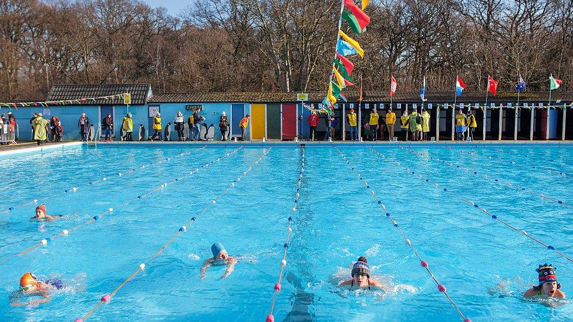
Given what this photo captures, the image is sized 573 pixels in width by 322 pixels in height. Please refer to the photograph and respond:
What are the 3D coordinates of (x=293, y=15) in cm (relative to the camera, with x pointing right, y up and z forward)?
(44, 947, 3256)

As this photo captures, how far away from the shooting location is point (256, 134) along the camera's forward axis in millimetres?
24484

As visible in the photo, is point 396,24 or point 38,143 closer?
point 38,143

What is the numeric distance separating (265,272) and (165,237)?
2.13 m

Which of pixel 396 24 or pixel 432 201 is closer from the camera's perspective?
pixel 432 201

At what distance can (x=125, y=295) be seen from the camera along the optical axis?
5312 mm

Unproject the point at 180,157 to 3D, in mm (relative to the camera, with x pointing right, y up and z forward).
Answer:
(-3862, 128, 18250)

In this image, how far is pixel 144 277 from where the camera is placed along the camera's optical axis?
19.3 feet

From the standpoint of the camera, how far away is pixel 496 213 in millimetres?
8875

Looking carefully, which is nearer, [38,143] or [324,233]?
[324,233]

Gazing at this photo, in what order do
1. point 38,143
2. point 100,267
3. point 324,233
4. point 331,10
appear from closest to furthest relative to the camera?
point 100,267 → point 324,233 → point 38,143 → point 331,10

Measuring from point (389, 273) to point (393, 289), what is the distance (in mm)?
507

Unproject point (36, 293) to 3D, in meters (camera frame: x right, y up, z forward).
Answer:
(-2.65, -1.41, 5.31)

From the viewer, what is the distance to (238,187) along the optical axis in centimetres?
1150

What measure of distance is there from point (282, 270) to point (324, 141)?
16.7 m

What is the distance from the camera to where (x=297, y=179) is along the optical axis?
12.6 meters

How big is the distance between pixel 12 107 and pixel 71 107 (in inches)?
110

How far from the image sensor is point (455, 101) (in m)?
23.6

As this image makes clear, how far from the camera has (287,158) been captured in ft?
57.4

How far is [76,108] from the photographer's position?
25.0m

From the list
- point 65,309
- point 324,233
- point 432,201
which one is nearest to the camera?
point 65,309

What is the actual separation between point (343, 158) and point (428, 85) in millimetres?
19224

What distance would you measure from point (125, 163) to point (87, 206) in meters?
6.79
